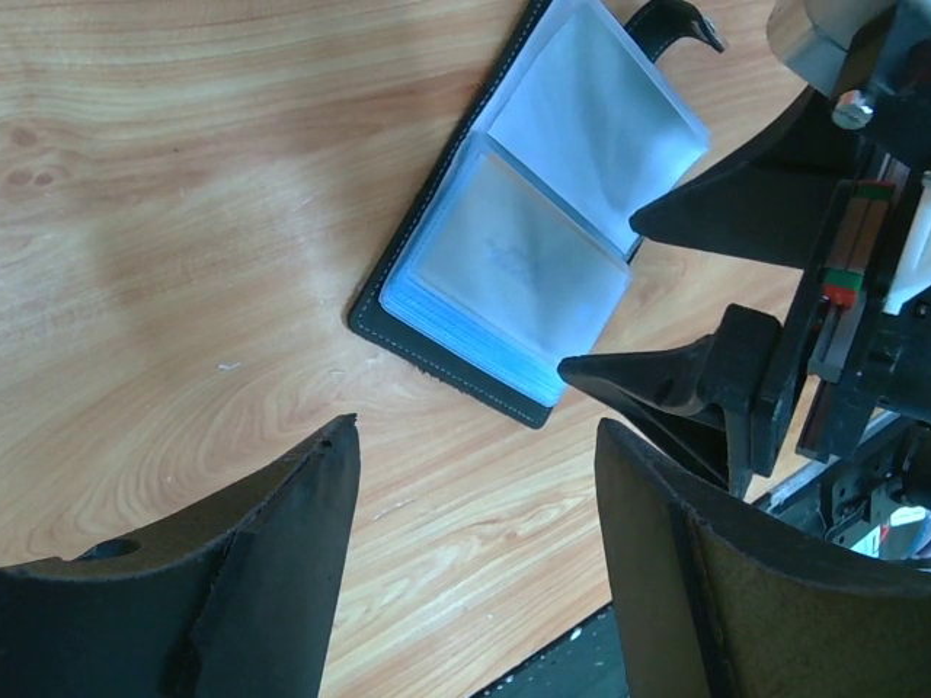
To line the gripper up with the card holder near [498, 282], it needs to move 0.3 inches to the right.
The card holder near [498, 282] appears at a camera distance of 9.6 inches.
